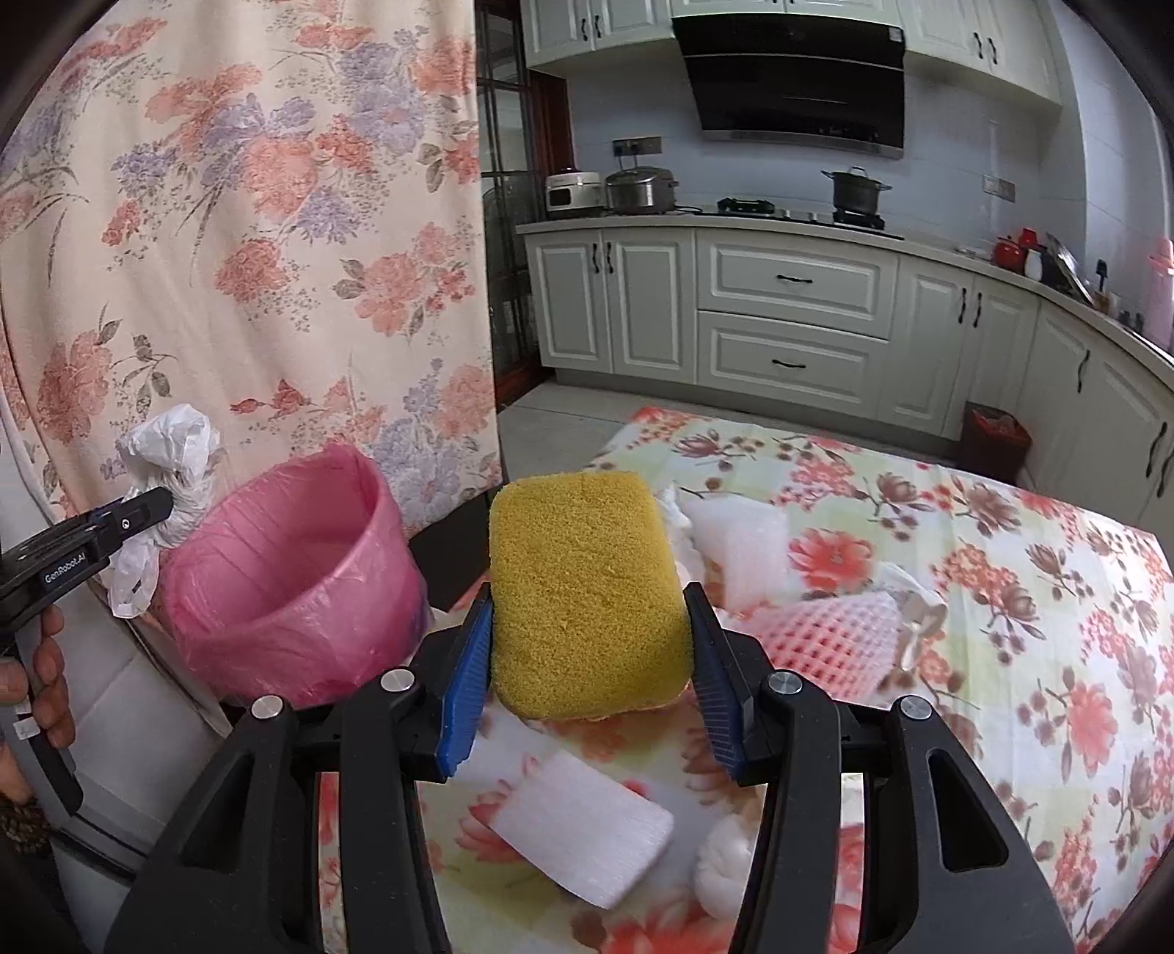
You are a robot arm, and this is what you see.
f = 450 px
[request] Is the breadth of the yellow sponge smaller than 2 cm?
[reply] no
